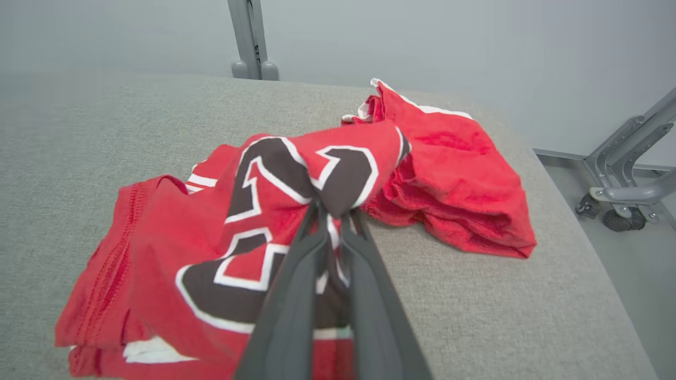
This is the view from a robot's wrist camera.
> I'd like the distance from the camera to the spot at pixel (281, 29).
approximately 559 millimeters
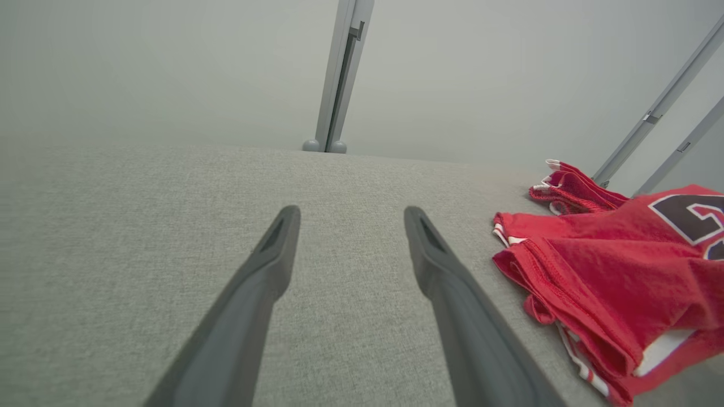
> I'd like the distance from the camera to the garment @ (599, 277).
approximately 214 millimeters
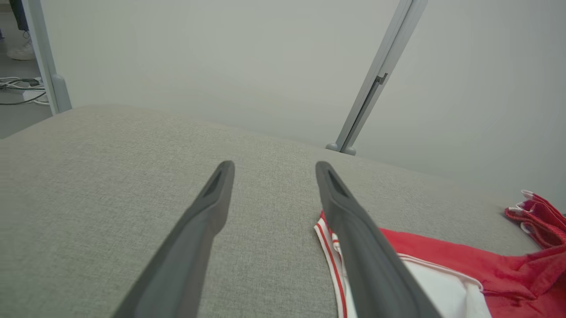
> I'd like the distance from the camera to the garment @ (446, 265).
approximately 246 millimeters
